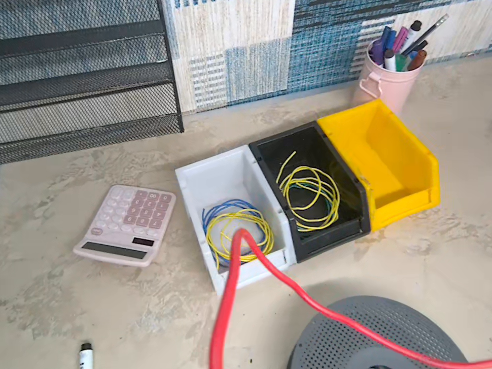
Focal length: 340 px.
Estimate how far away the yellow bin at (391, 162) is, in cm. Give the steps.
True size ≈ 18.4 cm
Edge pixels: (359, 106), (413, 213)
Size in the image = √((413 − 359)² + (213 − 106)²) = 120 px
Depth = focal length × true size ÷ size in the image = 340 × 18.4 ÷ 120 = 52.1 cm
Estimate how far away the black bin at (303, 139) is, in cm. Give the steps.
True size ≈ 18.3 cm
Edge pixels: (291, 129), (338, 244)
Size in the image = √((338 − 291)² + (244 − 129)²) = 124 px
Depth = focal length × true size ÷ size in the image = 340 × 18.3 ÷ 124 = 50.2 cm
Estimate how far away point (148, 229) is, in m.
0.533
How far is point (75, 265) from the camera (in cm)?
53.4
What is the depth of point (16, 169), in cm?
64.9
